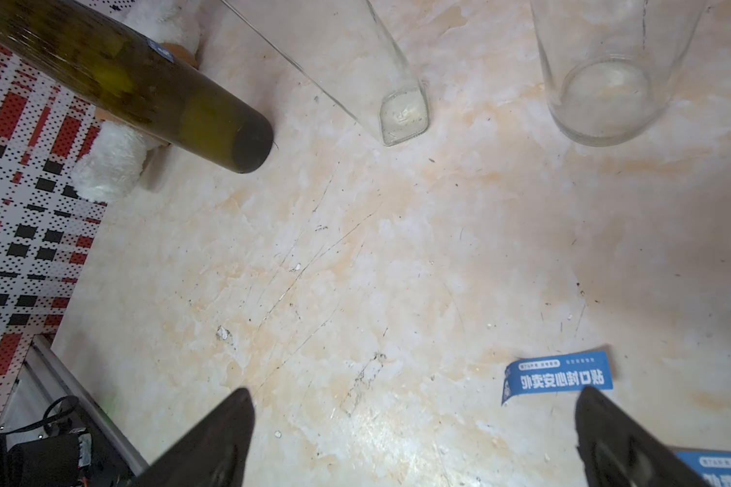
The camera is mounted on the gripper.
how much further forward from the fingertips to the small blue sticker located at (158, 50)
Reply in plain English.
The approach depth from the fingertips to the small blue sticker located at (158, 50) is about 27.4 cm.
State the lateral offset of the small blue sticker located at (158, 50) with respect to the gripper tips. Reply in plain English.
The side offset from the fingertips to the small blue sticker located at (158, 50) works out to 23.4 cm left.
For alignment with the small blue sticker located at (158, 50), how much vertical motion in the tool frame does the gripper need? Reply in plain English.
In the gripper's frame, the small blue sticker located at (158, 50) sits relative to its pointing line, up or down, at 8.8 cm up.
